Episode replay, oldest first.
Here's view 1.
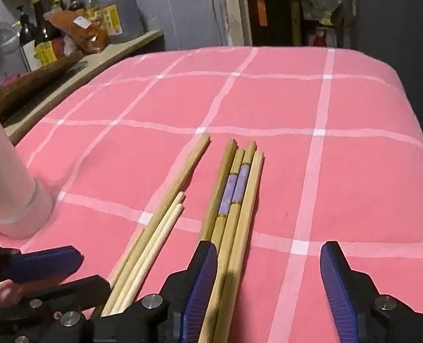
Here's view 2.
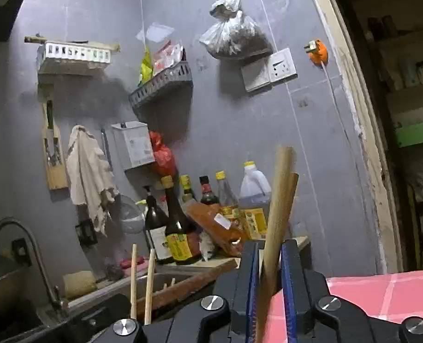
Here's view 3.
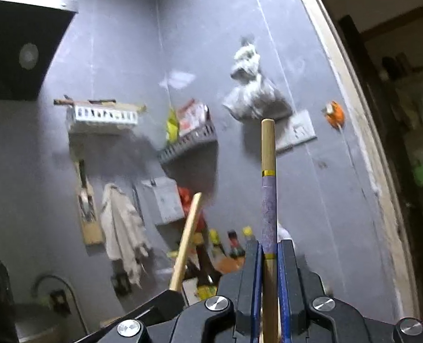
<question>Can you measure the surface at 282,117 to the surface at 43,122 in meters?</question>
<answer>approximately 0.828 m</answer>
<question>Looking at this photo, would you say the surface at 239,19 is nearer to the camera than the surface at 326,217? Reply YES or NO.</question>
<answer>NO</answer>
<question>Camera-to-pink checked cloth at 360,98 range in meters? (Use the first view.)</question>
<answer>approximately 0.240 m</answer>
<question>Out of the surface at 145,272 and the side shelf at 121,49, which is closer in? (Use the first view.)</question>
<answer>the surface at 145,272</answer>
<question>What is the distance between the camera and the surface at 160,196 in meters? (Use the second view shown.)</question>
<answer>approximately 0.991 m</answer>
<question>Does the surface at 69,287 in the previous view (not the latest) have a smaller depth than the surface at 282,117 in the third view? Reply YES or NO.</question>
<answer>YES</answer>
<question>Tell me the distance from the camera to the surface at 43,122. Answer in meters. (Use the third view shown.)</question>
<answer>approximately 0.871 m</answer>
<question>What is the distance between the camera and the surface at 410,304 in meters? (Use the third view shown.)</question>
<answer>approximately 0.600 m</answer>
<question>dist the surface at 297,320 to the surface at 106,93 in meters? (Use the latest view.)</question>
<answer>approximately 1.170 m</answer>
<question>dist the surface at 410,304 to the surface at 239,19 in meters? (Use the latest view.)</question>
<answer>approximately 1.165 m</answer>
